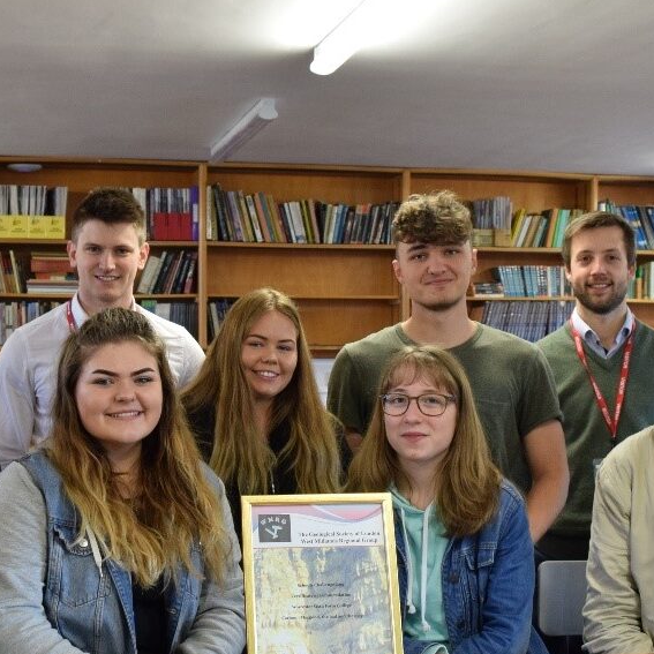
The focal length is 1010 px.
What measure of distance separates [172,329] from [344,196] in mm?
4556

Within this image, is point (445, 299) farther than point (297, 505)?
Yes

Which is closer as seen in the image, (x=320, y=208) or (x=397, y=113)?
(x=397, y=113)

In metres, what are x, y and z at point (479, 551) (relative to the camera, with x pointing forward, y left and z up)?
(2.06, -0.31, -0.46)

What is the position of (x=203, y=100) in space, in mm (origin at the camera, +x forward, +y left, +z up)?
(5498, 662, 1206)

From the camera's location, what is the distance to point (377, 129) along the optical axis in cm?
622

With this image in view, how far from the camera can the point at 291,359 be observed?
8.29 ft

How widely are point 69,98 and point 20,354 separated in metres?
2.78

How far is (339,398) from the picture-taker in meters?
2.84

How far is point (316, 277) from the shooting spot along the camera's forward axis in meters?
7.53

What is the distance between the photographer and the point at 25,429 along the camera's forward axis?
2.89 m

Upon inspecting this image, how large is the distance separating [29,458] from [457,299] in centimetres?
129

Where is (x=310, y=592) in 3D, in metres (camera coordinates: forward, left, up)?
(1.48, 0.02, -0.39)

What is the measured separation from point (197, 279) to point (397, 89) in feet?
7.97

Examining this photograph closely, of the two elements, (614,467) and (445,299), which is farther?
(445,299)

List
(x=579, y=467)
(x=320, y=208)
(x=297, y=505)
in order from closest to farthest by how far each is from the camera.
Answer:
1. (x=297, y=505)
2. (x=579, y=467)
3. (x=320, y=208)

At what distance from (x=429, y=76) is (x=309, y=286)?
273cm

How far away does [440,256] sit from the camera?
278 centimetres

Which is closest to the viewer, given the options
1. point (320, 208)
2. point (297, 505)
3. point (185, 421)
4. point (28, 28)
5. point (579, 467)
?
point (297, 505)

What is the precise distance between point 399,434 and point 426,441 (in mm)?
62

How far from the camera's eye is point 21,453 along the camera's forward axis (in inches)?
114

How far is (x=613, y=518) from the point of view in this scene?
221cm

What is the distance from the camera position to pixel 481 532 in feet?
6.78
